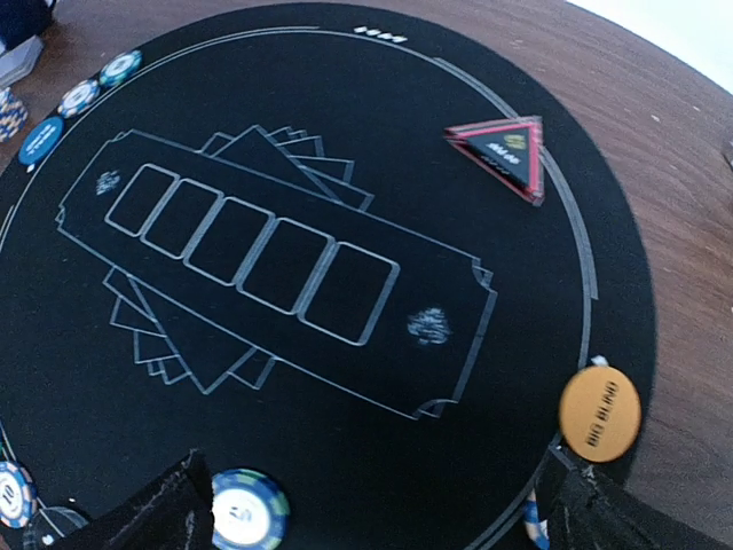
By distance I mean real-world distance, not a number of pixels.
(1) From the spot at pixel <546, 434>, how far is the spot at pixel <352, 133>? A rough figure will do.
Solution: 8 in
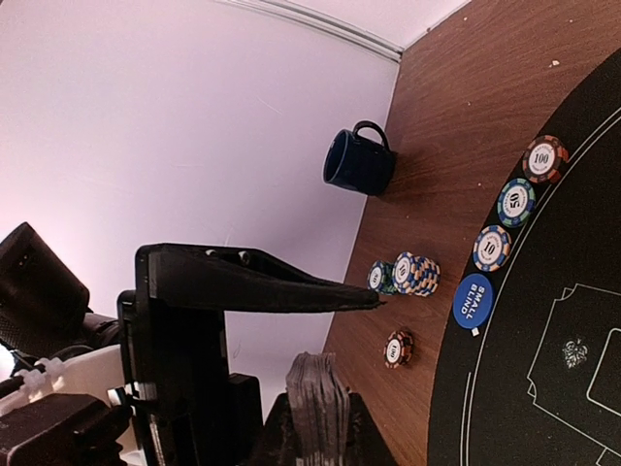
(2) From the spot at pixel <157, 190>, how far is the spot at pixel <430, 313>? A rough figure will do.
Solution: 19 in
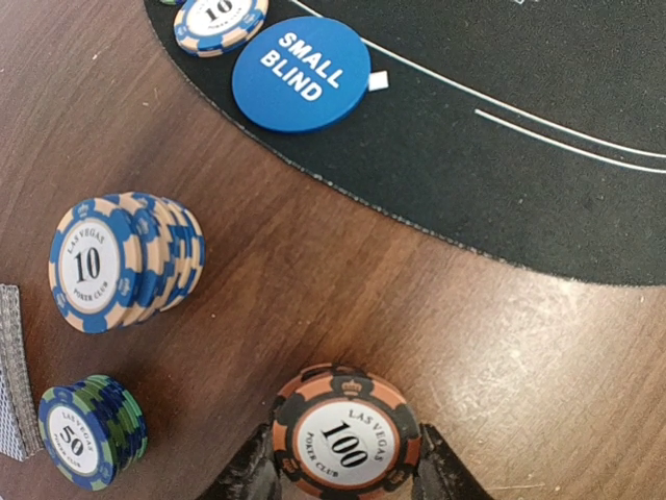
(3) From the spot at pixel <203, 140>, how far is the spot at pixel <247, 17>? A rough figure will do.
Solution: 2 in
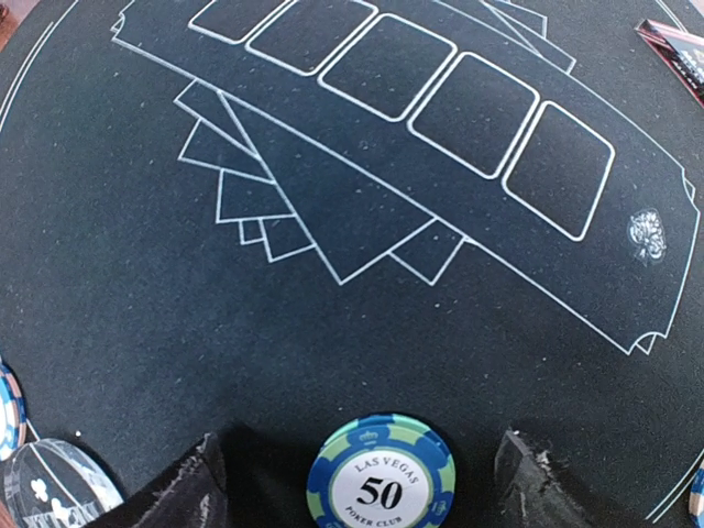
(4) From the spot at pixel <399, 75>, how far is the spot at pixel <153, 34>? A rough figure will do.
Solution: 4 in
